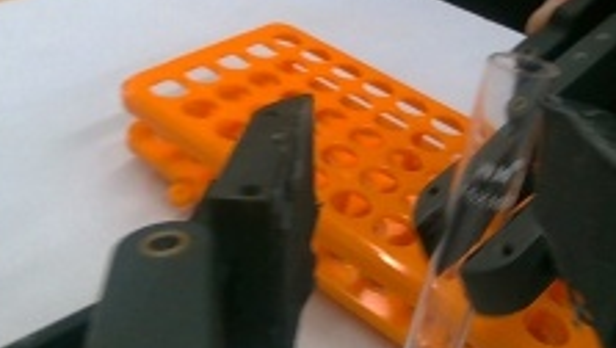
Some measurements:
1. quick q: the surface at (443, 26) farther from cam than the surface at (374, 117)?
yes
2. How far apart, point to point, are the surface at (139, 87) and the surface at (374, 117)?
approx 11.7 cm
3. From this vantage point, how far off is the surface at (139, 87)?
The surface at (139, 87) sits about 29.8 cm away.
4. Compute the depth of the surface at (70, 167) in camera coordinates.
I'd say 32.0 cm.
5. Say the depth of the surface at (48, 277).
The camera is 26.7 cm from the surface at (48, 277).
